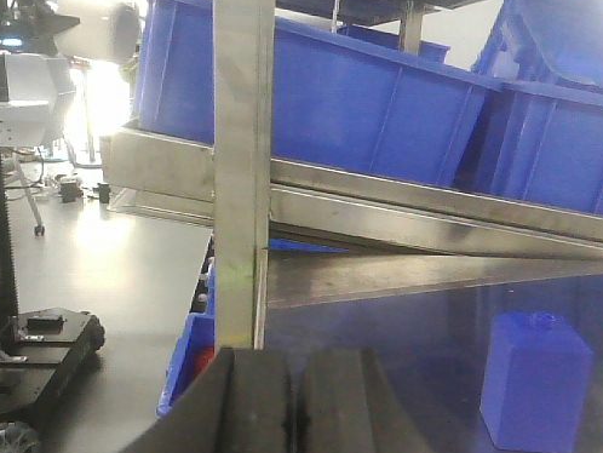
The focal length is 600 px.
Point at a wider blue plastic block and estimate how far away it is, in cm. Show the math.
Pixel: (539, 361)
Endpoints: (526, 451), (546, 314)
Apparent size = √((546 - 526)² + (451 - 314)²) = 138 px
Physical size ≈ 7.9 cm
Distance from the camera = focal length × physical size / apparent size = 600 × 7.9 / 138 = 34.3 cm
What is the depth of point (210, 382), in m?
0.098
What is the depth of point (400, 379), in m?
0.418
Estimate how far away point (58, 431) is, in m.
1.495
